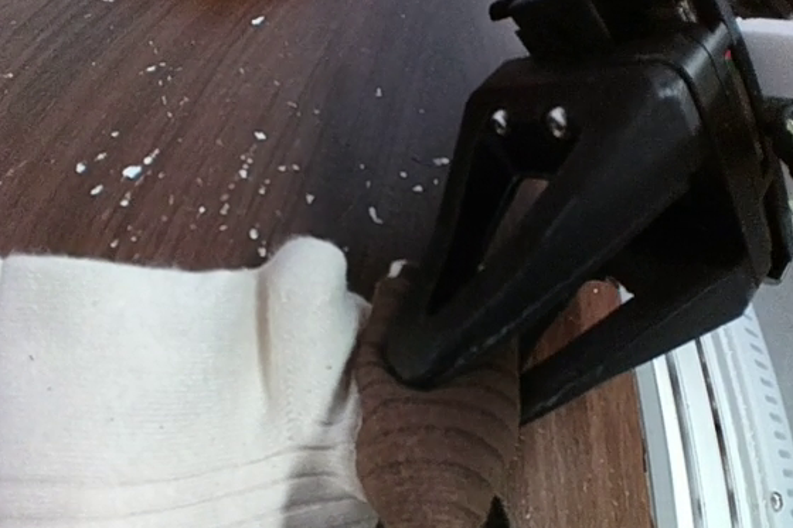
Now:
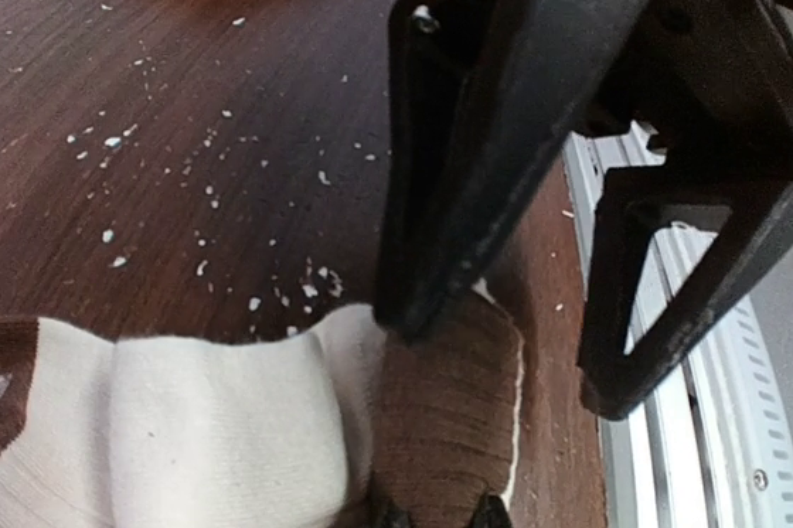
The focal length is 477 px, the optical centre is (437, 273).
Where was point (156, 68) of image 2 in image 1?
[172, 77]
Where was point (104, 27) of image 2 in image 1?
[106, 24]
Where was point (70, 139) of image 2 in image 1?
[79, 168]
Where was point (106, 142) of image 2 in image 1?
[125, 172]
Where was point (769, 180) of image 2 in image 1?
moved
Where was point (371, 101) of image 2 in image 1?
[409, 120]
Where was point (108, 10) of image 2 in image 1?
[109, 3]
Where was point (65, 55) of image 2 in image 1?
[64, 59]
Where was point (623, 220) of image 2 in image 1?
moved
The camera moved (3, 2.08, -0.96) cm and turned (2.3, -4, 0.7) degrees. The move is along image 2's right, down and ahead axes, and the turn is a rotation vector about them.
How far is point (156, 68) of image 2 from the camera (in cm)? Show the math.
In image 1: (172, 77)
Lens distortion: too large to triangulate
Depth by eye ≈ 15.5 cm
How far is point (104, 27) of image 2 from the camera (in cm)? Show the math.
In image 1: (106, 24)
Lens distortion: too large to triangulate
Depth by eye ≈ 15.5 cm
